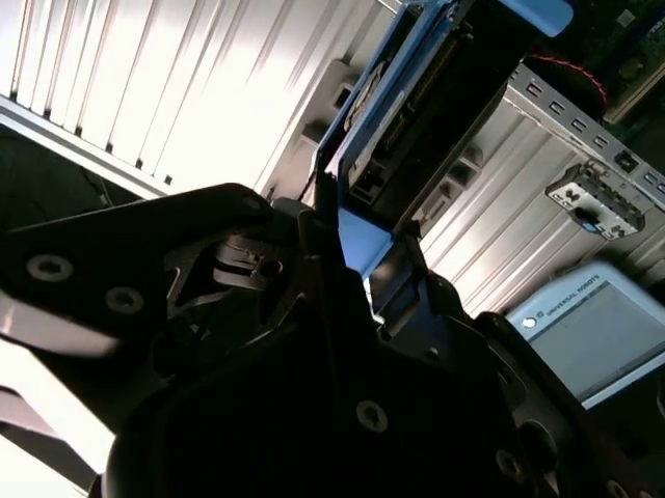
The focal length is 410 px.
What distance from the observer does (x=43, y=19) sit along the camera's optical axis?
442 millimetres

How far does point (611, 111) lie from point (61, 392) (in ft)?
1.709

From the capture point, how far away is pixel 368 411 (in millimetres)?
70

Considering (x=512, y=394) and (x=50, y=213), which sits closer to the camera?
(x=512, y=394)

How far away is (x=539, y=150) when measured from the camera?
473 millimetres

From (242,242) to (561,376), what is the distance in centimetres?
64.3

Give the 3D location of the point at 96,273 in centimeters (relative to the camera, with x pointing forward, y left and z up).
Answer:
(7.0, 4.0, -0.5)

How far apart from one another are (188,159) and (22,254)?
474 millimetres

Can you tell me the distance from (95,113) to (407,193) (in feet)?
1.597

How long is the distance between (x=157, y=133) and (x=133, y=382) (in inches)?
19.34

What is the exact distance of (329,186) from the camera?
0.464ft

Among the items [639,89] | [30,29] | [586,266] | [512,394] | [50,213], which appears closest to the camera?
[512,394]

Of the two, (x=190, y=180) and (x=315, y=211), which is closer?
(x=315, y=211)

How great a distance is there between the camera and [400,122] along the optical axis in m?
0.134

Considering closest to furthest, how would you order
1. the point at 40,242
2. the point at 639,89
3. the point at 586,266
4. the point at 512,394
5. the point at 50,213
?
the point at 40,242
the point at 512,394
the point at 639,89
the point at 586,266
the point at 50,213

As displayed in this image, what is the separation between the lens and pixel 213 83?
462 mm

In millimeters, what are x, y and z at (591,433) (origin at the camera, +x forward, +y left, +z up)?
(94, -60, -43)

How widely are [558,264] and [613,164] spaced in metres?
0.270

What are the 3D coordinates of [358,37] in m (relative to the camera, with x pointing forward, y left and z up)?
(0.427, -0.029, 0.219)

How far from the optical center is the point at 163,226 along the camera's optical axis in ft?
0.283

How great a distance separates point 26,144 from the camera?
137.1 cm

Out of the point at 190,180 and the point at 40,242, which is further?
the point at 190,180

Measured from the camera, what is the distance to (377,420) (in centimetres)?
7.0
